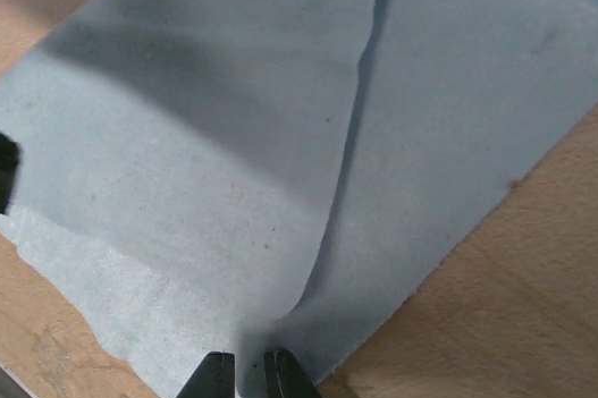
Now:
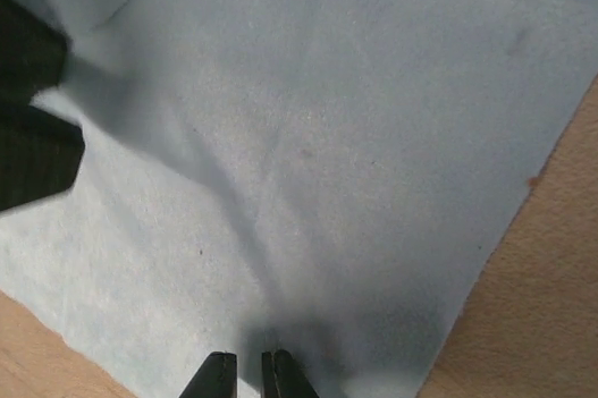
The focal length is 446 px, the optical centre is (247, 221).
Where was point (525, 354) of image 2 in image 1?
[558, 206]
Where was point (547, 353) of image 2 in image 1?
[583, 201]
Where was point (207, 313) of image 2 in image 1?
[201, 206]
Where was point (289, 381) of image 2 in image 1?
on the gripper
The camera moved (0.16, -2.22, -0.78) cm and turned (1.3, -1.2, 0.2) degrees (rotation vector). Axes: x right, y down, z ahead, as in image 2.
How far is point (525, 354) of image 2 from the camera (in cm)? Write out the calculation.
In image 1: (558, 206)
Lens distortion: small
Without the rotation = (558, 206) rotated by (-1.3, 1.2, -0.2) degrees = (572, 215)
Parallax in y = 215 - 354 = -139 px
Pixels from centre = 215 - 221 = -6 px
Depth = (focal length * move down - pixels from centre * move ahead) / parallax = (446 * (-2.22) - (-6) * (-0.78)) / (-139) = (-990.12 - 4.68) / (-139) = -994.8 / (-139) = 7.2 cm
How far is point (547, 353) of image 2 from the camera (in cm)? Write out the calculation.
In image 1: (583, 201)
Lens distortion: small
Without the rotation = (583, 201) rotated by (-1.3, 1.2, -0.2) degrees = (598, 210)
Parallax in y = 210 - 353 = -143 px
Pixels from centre = 210 - 221 = -11 px
Depth = (focal length * move down - pixels from centre * move ahead) / parallax = (446 * (-2.22) - (-11) * (-0.78)) / (-143) = (-990.12 - 8.58) / (-143) = -998.7 / (-143) = 7.0 cm
